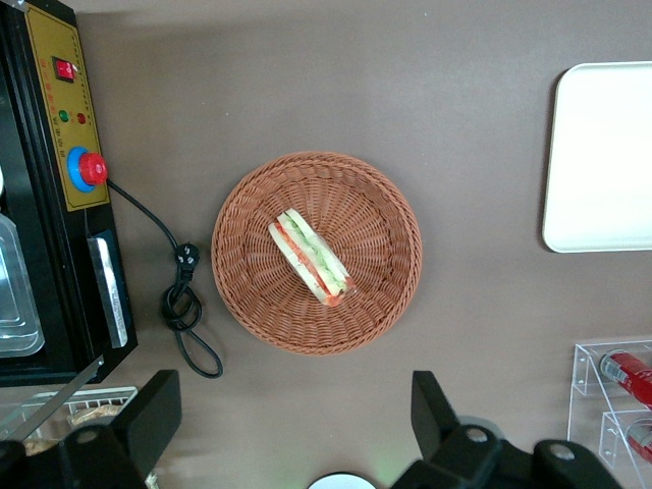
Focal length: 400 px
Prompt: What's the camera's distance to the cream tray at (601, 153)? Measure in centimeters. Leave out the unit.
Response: 56.7

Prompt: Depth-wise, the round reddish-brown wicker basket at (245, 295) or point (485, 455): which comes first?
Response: point (485, 455)

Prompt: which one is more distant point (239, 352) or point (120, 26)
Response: point (239, 352)

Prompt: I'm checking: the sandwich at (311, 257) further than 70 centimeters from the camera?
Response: No

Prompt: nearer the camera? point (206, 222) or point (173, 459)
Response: point (206, 222)

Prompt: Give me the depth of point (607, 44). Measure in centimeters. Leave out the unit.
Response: 53.6

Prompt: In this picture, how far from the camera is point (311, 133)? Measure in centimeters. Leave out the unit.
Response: 56.3

